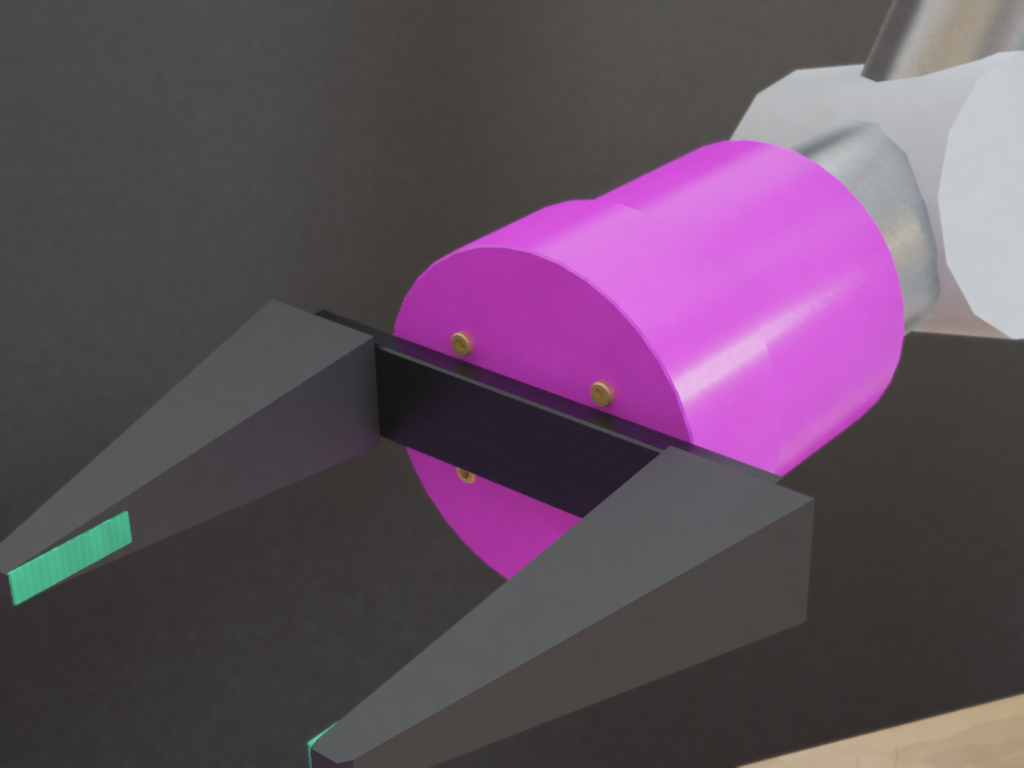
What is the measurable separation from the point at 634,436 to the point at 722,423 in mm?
17

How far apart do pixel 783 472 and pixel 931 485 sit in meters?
0.436

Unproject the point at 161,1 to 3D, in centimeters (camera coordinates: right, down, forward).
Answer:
(-11.2, -12.3, 56.3)

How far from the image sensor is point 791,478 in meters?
0.730

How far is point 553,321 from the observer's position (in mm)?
324

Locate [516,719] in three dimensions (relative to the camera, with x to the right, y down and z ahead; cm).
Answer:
(0.1, 5.1, 26.7)

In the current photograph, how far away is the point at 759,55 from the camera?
701 millimetres

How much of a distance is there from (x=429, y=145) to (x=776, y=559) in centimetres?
35.7

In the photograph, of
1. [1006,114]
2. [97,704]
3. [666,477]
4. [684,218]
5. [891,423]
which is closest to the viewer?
[666,477]

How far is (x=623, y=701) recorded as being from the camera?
2.269 ft

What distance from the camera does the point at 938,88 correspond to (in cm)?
40.6

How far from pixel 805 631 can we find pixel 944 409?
120 millimetres

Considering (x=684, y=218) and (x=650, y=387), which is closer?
(x=650, y=387)

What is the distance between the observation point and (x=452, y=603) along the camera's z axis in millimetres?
644

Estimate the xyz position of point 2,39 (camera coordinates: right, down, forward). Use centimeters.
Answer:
(-15.6, -10.5, 53.6)

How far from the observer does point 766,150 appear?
0.374 m

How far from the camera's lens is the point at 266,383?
0.338m

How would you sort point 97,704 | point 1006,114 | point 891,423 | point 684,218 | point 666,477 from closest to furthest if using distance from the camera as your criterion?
point 666,477, point 684,218, point 1006,114, point 97,704, point 891,423

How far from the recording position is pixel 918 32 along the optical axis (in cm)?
42.0

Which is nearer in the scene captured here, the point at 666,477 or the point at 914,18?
the point at 666,477

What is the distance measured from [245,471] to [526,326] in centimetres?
6.0

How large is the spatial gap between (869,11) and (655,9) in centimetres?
11.2

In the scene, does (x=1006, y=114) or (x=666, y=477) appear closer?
(x=666, y=477)
